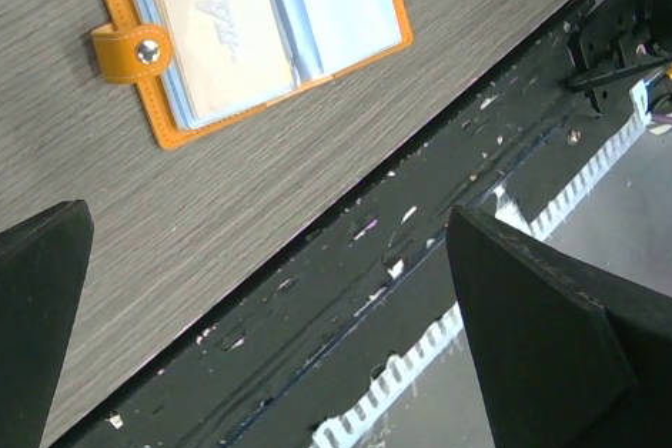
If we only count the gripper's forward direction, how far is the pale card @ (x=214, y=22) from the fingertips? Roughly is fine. 0.14m
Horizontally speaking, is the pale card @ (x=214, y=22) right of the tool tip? nope
